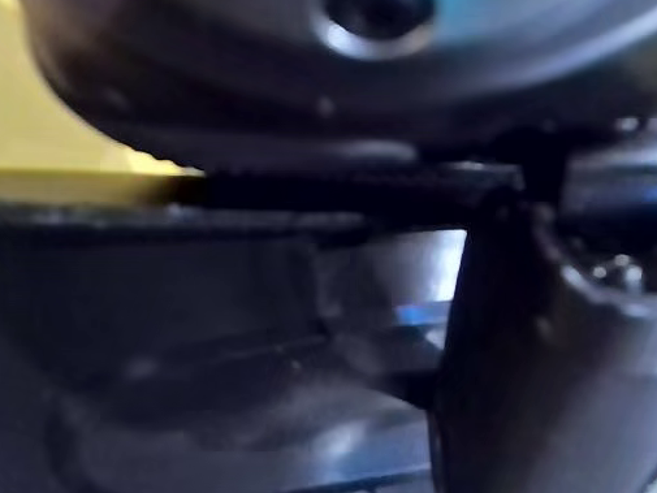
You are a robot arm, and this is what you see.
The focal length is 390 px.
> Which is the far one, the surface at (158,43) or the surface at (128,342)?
surface at (128,342)
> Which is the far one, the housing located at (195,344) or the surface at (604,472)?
housing located at (195,344)
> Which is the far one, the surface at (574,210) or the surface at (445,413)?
surface at (445,413)
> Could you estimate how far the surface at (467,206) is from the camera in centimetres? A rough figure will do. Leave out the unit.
7
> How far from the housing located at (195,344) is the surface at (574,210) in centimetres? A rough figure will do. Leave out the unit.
7
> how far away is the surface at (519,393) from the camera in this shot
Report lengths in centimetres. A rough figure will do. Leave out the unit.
6
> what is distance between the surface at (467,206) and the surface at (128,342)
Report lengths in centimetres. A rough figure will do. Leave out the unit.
6
